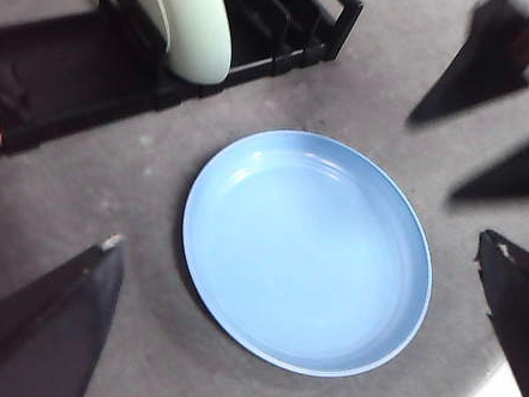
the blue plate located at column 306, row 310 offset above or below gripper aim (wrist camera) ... 20.1 centimetres down
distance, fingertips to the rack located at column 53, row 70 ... 40.0 centimetres
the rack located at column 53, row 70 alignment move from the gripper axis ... 20.9 centimetres to the left, 5.1 centimetres down
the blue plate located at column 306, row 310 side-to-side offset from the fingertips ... 0.2 centimetres to the right
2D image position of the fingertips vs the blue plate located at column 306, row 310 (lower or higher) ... higher
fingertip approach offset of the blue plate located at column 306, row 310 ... 22.1 centimetres
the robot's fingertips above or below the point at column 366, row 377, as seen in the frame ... above
